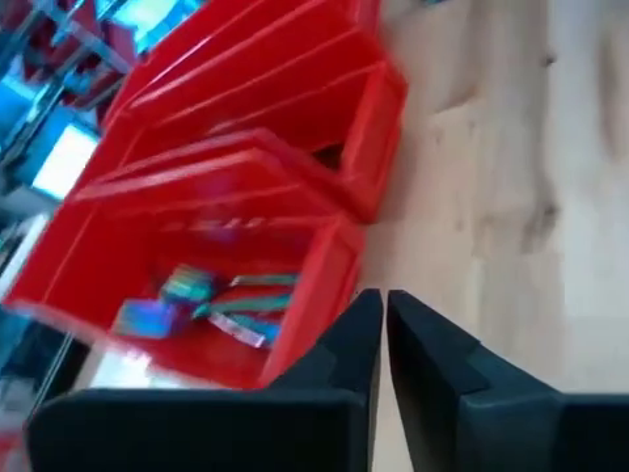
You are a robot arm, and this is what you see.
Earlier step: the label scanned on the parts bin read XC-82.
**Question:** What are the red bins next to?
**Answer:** The red bins are next to a light wooden surface.

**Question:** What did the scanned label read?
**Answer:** XC-82

**Question:** How far away from the viewer does pixel column 446, row 384 sit? No need to be exact.
**Answer:** 61 millimetres

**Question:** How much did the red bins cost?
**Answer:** I can't tell the price of the bins from the photo.

**Question:** Say the depth of pixel column 45, row 130. No need to be exact.
**Answer:** 2508 millimetres

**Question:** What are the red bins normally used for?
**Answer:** Storing and sorting small items

